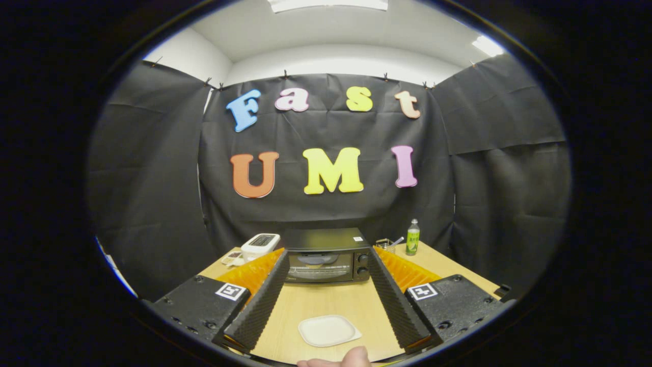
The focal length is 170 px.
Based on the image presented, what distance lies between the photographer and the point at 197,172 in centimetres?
85.8

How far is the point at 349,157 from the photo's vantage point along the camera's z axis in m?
1.000

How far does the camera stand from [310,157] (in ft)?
3.222

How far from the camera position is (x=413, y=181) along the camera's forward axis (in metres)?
0.977

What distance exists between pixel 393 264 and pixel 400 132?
114.7cm

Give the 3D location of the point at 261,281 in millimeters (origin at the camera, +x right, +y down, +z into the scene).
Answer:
(-46, 70, 89)

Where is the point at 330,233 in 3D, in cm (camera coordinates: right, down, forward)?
(0.3, 19.6, 64.6)

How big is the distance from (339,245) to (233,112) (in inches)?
48.38

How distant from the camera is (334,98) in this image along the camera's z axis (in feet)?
3.397

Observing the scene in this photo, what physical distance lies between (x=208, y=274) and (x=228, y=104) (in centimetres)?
129.9

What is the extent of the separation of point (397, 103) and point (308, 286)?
4.681 feet

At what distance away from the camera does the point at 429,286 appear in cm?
6.5

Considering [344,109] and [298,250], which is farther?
[344,109]

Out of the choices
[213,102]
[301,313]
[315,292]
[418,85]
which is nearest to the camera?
[301,313]

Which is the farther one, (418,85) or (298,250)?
(418,85)

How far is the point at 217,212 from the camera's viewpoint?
88.7cm

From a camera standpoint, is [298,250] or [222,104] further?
[222,104]

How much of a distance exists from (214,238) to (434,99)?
6.931 ft

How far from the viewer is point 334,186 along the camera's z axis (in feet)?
3.162

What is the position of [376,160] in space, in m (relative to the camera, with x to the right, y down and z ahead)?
(0.292, -0.216, 1.004)

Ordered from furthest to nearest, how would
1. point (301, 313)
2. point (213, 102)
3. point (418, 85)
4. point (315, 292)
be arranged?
point (418, 85)
point (213, 102)
point (315, 292)
point (301, 313)

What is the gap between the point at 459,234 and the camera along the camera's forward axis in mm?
887

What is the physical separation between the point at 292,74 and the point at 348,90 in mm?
529
